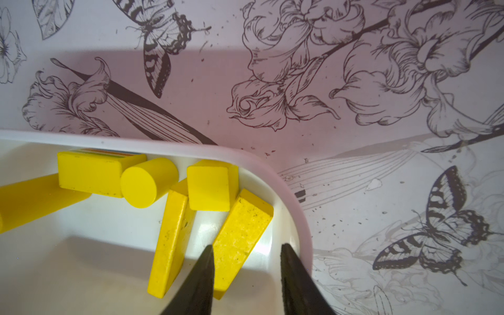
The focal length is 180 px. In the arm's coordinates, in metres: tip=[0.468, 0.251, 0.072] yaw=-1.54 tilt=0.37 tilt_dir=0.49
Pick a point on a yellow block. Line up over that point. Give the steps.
Yellow block: pixel (251, 213)
Going straight down, the gripper lands at: (257, 219)
Error right in the picture ≈ -0.005 m
Error up in the picture ≈ 0.003 m
Picture right, in the arm's axes = (cos(yaw), sin(yaw)) = (cos(-1.54), sin(-1.54)) = (0.031, -1.000)
Picture up, in the arm's axes = (-sin(yaw), cos(yaw)) = (1.000, 0.031)
Move = error right × picture right + error up × picture up = -0.005 × (0.031, -1.000) + 0.003 × (1.000, 0.031) = (0.003, 0.005) m
Target = tip + move = (0.468, 0.251) + (0.003, 0.005) = (0.471, 0.256) m
Length of the move = √(0.003² + 0.005²) = 0.006 m
Lined up to begin with (within 0.02 m)? 0.006 < 0.02, so yes
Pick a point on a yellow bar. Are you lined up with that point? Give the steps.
Yellow bar: pixel (179, 214)
Going straight down, the gripper lands at: (257, 219)
Error right in the picture ≈ -0.056 m
Error up in the picture ≈ 0.003 m
Picture right, in the arm's axes = (cos(yaw), sin(yaw)) = (cos(-1.54), sin(-1.54)) = (0.031, -1.000)
Picture up, in the arm's axes = (-sin(yaw), cos(yaw)) = (1.000, 0.031)
Move = error right × picture right + error up × picture up = -0.056 × (0.031, -1.000) + 0.003 × (1.000, 0.031) = (0.001, 0.056) m
Target = tip + move = (0.468, 0.251) + (0.001, 0.056) = (0.469, 0.307) m
Length of the move = √(0.001² + 0.056²) = 0.056 m
Lined up (within 0.02 m)? 0.056 ≥ 0.02, so no
